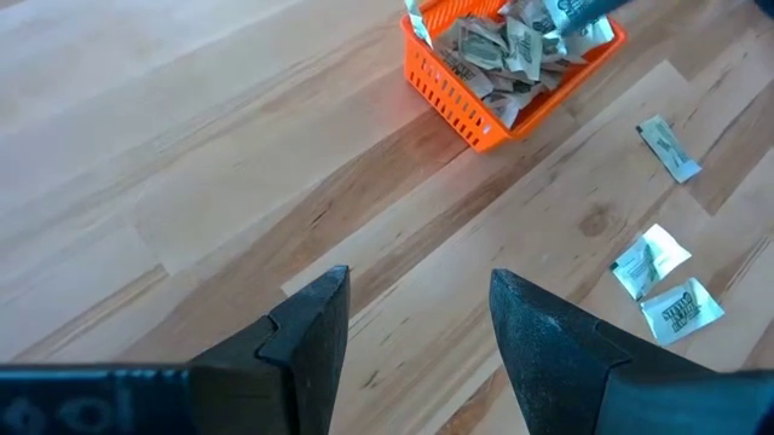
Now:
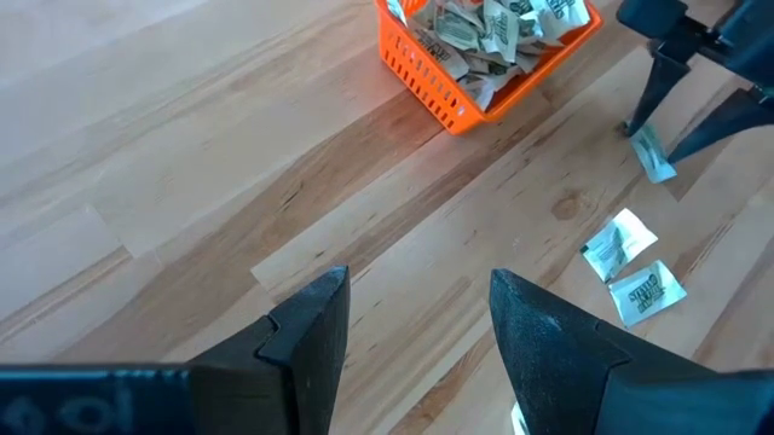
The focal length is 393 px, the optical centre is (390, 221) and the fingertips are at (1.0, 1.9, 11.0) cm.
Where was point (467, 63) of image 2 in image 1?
[491, 82]
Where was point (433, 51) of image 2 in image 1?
[457, 71]
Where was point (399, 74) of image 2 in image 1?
[424, 94]
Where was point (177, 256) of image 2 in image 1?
[210, 274]
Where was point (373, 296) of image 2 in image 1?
[400, 313]
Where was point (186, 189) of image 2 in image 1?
[220, 208]
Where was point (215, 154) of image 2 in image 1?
[247, 174]
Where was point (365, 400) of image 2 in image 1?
[395, 418]
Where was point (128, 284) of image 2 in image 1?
[165, 300]
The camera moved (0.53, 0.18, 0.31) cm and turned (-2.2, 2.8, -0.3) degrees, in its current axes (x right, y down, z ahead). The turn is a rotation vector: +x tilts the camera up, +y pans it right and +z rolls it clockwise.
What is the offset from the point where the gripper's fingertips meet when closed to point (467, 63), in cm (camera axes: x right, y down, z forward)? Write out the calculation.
In image 1: (491, 82)
Lens distortion: small
Without the rotation = (491, 82) rotated by (2.2, -2.8, 0.3) degrees = (473, 67)
Parallax in x = 473 - 467 = 6 px, too small to triangulate
Depth by eye ≈ 28.4 cm
Right of the camera = (x - centre x) × depth / focal length = (467 - 390) × 28.4 / 393 = 5.6 cm
Down from the camera = (y - centre y) × depth / focal length = (63 - 221) × 28.4 / 393 = -11.4 cm
From the fingertips = (right, down, depth) - fingertips = (5.6, -11.4, 28.4) - (1.0, 1.9, 11.0) = (4.6, -13.3, 17.4) cm
Would the fingertips close on that exact spot? no
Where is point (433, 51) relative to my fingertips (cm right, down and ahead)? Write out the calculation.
In image 1: (457, 71)
Lens distortion: small
Without the rotation = (457, 71) rotated by (2.2, -2.8, 0.3) degrees = (439, 55)
Parallax in x = 439 - 433 = 6 px, too small to triangulate
Depth by eye ≈ 28.1 cm
Right of the camera = (x - centre x) × depth / focal length = (433 - 390) × 28.1 / 393 = 3.1 cm
Down from the camera = (y - centre y) × depth / focal length = (51 - 221) × 28.1 / 393 = -12.2 cm
From the fingertips = (right, down, depth) - fingertips = (3.1, -12.2, 28.1) - (1.0, 1.9, 11.0) = (2.1, -14.1, 17.1) cm
Would the fingertips close on that exact spot? no
